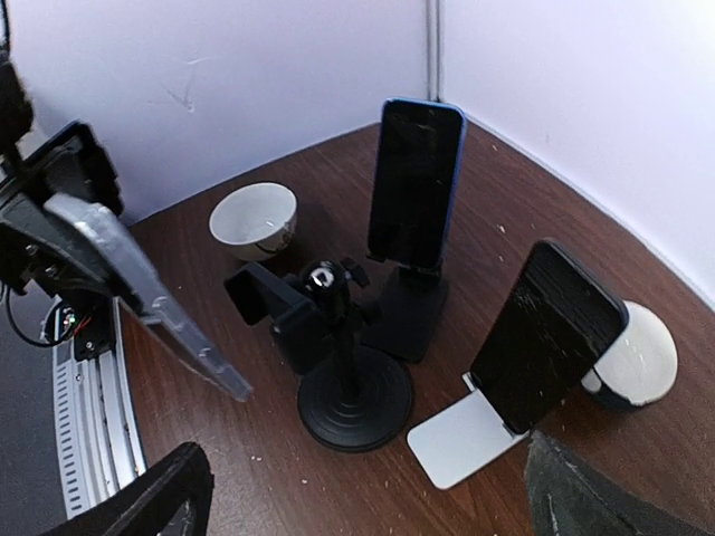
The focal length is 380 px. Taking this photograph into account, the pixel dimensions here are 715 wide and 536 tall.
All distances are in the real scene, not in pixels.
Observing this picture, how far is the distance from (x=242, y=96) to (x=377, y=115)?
307mm

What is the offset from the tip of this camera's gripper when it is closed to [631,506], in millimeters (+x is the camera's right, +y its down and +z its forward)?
(52, -6, -40)

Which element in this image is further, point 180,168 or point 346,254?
point 180,168

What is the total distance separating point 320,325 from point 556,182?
1.761 feet

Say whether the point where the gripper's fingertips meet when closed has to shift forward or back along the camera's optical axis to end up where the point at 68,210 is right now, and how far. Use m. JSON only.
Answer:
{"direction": "forward", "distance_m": 0.030}

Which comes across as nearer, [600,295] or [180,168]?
[600,295]

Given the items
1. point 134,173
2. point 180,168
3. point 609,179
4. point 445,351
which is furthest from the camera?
point 180,168

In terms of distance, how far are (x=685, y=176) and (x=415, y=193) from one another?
41.0 centimetres

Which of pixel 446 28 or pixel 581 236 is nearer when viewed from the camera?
pixel 581 236

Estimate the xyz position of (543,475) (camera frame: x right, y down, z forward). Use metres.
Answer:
(0.049, 0.056, 0.083)

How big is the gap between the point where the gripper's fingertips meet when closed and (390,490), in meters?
0.257

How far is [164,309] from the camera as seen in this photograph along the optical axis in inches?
5.74

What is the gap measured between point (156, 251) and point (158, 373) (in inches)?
8.65

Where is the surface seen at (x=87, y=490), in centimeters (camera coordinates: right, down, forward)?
(-30.8, 25.2, 29.4)

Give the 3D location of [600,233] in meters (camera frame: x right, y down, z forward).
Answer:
(0.348, -0.047, 0.480)

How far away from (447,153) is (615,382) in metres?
0.252

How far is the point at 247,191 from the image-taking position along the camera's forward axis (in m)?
0.506

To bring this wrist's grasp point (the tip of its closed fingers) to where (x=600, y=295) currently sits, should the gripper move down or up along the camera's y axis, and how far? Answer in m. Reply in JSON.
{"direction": "up", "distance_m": 0.040}

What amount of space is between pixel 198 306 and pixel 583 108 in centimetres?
64.0

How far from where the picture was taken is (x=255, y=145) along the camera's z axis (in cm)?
69.8

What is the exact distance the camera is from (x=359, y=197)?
57.0cm

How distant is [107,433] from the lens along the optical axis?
1.149 feet

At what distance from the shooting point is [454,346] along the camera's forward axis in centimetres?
39.4

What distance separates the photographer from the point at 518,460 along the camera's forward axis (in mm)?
304

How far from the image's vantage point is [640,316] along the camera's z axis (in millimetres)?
323

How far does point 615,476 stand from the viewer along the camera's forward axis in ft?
0.897

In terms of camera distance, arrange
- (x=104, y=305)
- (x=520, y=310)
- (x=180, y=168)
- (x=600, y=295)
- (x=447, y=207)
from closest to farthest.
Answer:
(x=600, y=295) → (x=520, y=310) → (x=447, y=207) → (x=104, y=305) → (x=180, y=168)
